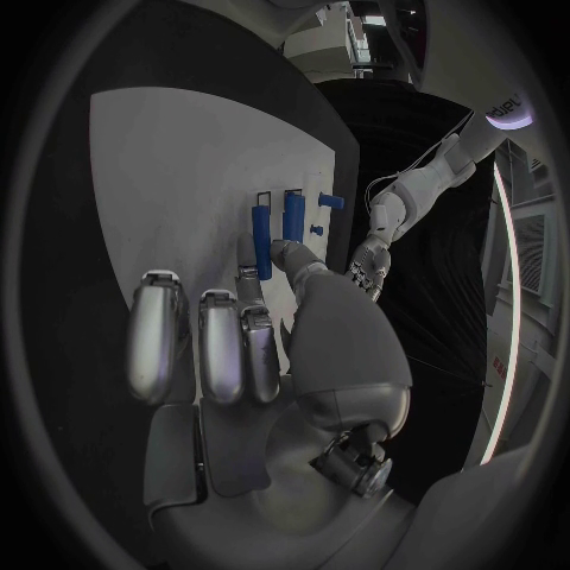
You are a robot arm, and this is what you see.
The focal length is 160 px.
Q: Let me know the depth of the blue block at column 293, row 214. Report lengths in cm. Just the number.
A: 16.6
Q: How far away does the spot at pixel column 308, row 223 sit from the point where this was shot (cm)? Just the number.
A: 25.2
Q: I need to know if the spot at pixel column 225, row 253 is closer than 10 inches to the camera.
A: yes
